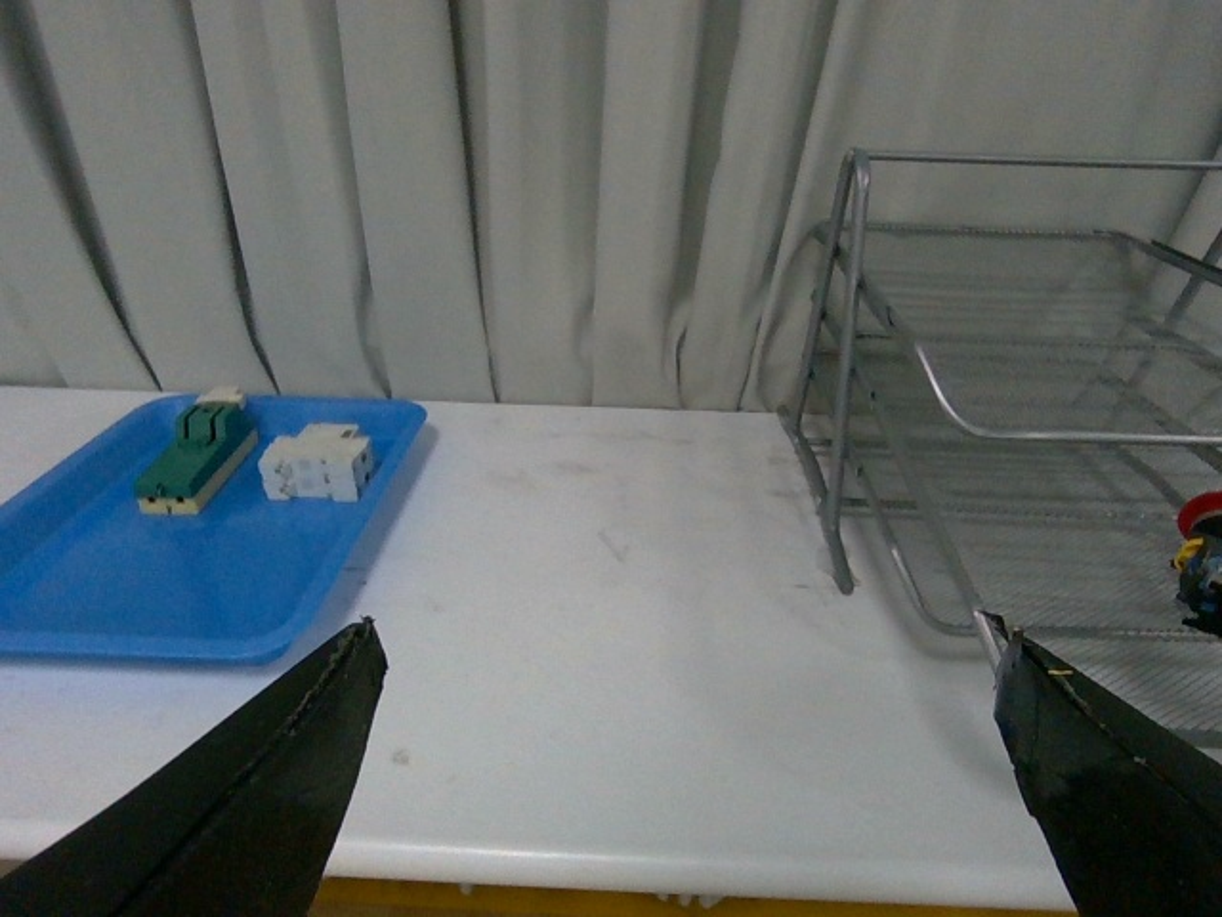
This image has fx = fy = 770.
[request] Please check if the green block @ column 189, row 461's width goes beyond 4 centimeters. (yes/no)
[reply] yes
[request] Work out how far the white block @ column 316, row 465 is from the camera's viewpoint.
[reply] 57.6 centimeters
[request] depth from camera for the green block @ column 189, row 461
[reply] 58.7 centimeters
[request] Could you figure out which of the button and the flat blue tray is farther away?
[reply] the flat blue tray
